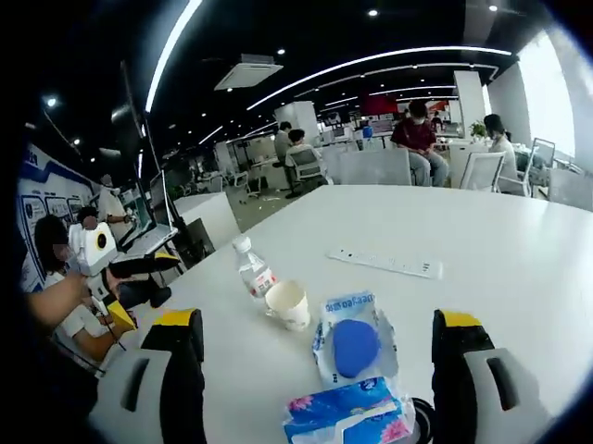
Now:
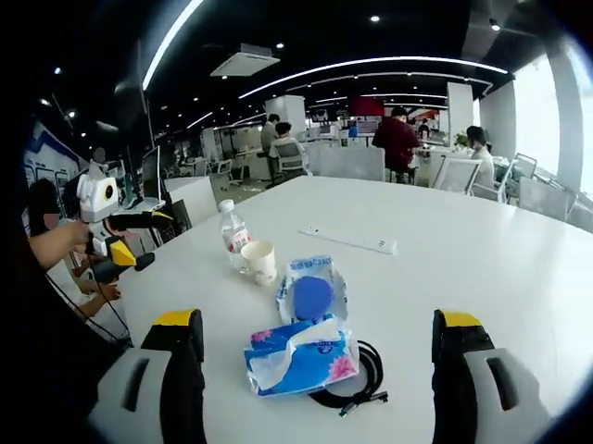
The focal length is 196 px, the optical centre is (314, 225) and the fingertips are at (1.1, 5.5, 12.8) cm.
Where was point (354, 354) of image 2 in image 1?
[409, 418]
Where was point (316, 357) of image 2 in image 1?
[367, 426]
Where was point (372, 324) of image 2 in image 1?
[424, 371]
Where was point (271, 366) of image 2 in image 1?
[316, 443]
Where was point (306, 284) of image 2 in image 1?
[346, 330]
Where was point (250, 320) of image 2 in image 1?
[284, 376]
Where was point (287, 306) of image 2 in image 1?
[326, 358]
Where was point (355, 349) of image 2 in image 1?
[411, 413]
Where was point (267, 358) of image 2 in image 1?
[311, 434]
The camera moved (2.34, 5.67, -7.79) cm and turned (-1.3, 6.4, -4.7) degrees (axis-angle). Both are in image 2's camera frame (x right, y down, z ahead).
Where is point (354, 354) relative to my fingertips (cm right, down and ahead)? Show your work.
Match in image 1: (409, 418)
Lens distortion: too large to triangulate
Depth ≈ 20.8 cm
Right of the camera ≈ 5.2 cm
Down from the camera ≈ 16.7 cm
Offset = (right, down, depth) − fingertips = (5.2, 16.7, 20.8) − (1.1, 5.5, 12.8) = (4.1, 11.2, 8.0) cm
If I closed now, would that point be between the fingertips? no
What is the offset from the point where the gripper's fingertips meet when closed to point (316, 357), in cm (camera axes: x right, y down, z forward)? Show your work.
Match in image 1: (367, 426)
Lens distortion: too large to triangulate
Depth ≈ 21.0 cm
Right of the camera ≈ 0.3 cm
Down from the camera ≈ 17.0 cm
Offset = (right, down, depth) − fingertips = (0.3, 17.0, 21.0) − (1.1, 5.5, 12.8) = (-0.8, 11.5, 8.2) cm
If I closed now, would that point be between the fingertips? no
